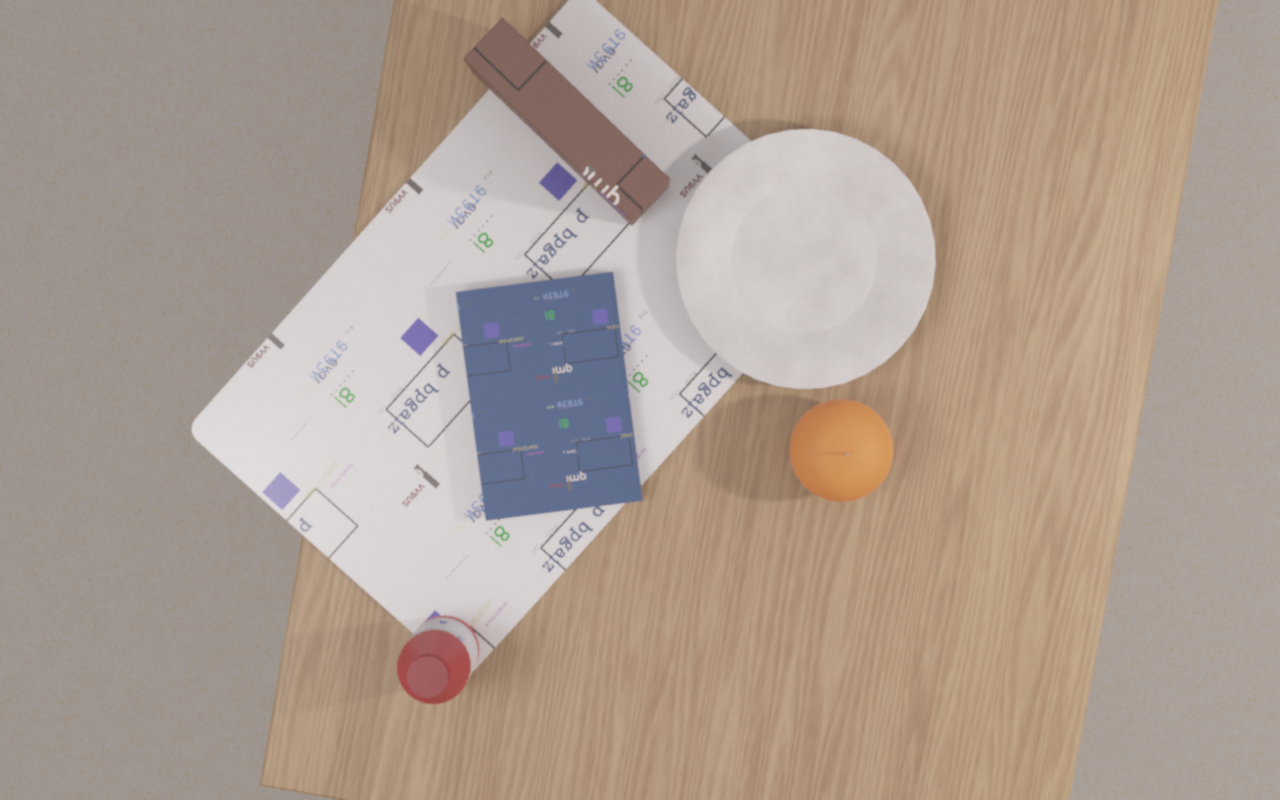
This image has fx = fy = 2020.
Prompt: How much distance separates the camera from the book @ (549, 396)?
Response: 1.56 metres

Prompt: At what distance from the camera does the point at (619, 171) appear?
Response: 1.48 metres

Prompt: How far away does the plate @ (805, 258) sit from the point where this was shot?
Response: 1.57 metres

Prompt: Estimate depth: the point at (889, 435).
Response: 1.53 metres

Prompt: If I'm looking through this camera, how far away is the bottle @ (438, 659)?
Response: 1.46 metres

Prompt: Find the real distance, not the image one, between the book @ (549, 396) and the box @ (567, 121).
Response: 0.22 metres

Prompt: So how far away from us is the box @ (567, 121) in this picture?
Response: 1.48 metres

